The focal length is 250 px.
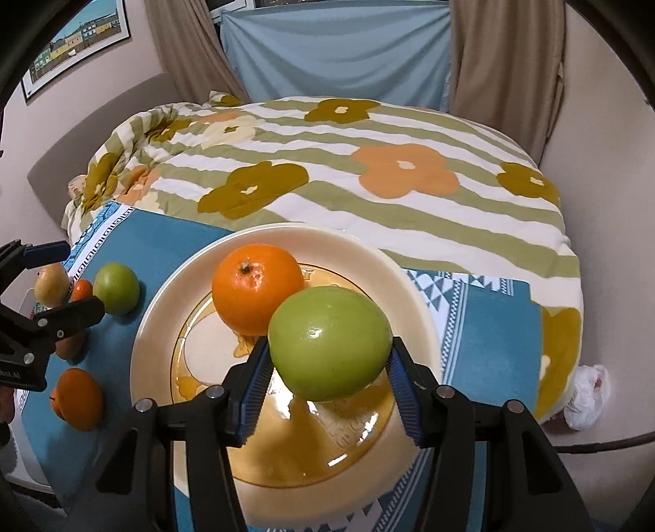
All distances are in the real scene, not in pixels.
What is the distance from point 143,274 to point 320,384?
24.5 cm

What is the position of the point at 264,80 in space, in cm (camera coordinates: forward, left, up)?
(112.2, 38.4, 121.0)

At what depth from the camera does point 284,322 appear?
0.319 ft

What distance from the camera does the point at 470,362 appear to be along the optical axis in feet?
0.468

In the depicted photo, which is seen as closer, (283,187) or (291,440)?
(291,440)

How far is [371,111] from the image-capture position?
777mm

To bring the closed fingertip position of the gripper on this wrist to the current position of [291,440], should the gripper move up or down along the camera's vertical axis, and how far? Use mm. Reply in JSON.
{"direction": "down", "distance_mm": 59}

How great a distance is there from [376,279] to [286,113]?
1.013 m

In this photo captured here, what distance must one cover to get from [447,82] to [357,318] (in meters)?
1.349

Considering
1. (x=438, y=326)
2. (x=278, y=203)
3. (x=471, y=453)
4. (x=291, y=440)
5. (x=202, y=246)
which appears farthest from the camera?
(x=278, y=203)

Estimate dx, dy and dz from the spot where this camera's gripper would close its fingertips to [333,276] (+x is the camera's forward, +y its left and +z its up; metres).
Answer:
(0.058, -0.003, 0.040)

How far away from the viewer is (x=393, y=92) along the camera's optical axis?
3.345 feet

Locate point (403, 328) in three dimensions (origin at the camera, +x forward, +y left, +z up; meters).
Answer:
(0.148, -0.046, -0.030)

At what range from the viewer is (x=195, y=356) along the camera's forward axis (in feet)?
0.527

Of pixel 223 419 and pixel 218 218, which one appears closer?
pixel 223 419

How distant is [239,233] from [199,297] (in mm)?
61

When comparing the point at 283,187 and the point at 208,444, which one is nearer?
the point at 208,444

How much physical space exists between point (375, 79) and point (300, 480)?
1476 millimetres

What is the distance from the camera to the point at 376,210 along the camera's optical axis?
515mm

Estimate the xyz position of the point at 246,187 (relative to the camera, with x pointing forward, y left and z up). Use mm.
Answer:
(600, 213, 242)

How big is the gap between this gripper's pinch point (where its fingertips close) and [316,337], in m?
0.044

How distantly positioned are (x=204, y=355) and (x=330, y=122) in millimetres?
878

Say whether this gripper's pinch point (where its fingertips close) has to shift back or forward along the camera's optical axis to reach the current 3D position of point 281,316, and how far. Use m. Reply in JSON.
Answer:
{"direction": "back", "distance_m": 0.028}

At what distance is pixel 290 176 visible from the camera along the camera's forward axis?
0.587 metres

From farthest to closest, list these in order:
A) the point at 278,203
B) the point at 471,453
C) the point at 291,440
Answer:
the point at 278,203 → the point at 291,440 → the point at 471,453

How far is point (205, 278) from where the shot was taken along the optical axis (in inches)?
7.17

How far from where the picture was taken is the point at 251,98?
1.250 metres
